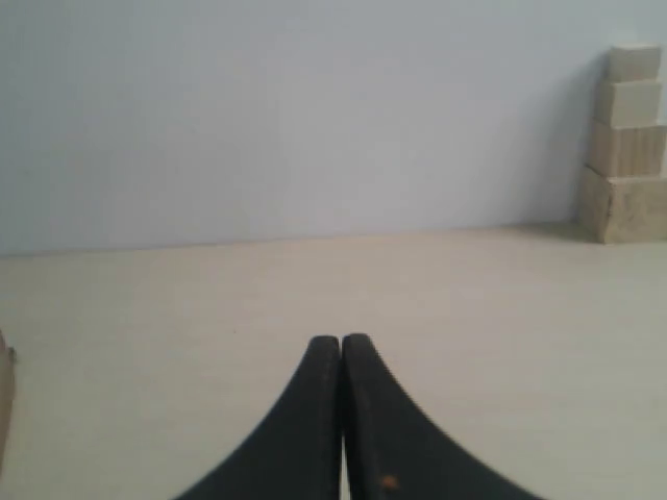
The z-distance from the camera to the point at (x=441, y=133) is 64.2 cm.
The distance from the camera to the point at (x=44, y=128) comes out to 66.5 cm.
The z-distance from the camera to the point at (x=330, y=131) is 64.8 cm.
